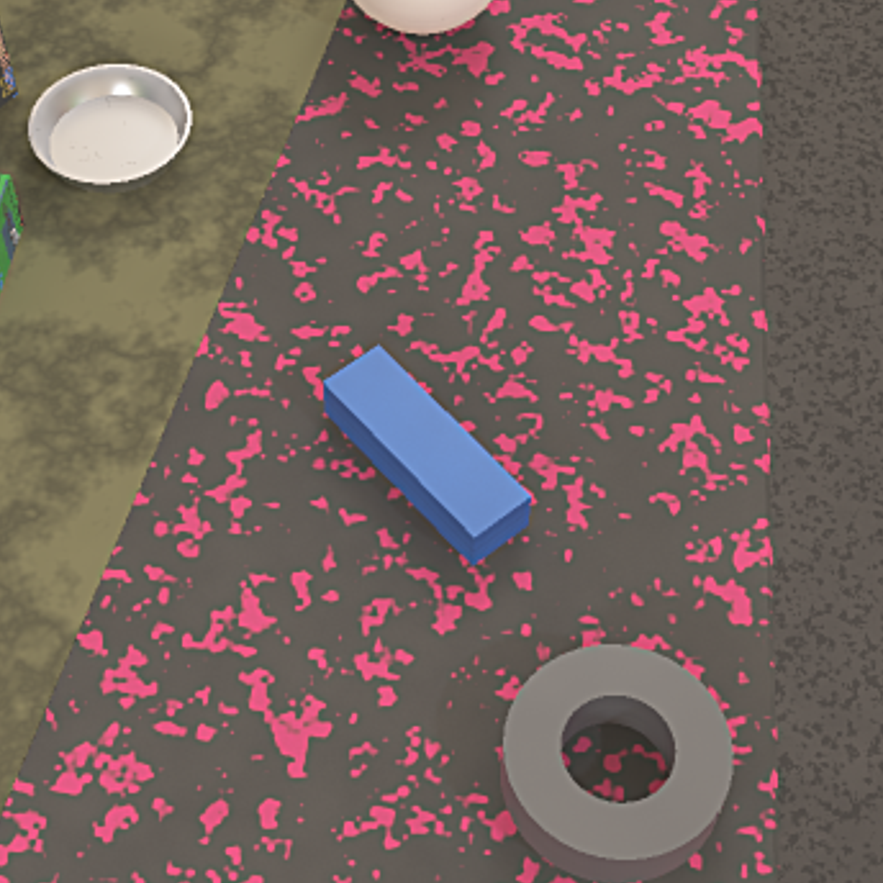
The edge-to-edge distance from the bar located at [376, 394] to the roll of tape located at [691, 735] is 1.8 in.
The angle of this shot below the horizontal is 57 deg.
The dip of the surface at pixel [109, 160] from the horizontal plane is 0 deg.
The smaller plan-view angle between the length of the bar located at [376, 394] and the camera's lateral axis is 50 deg.
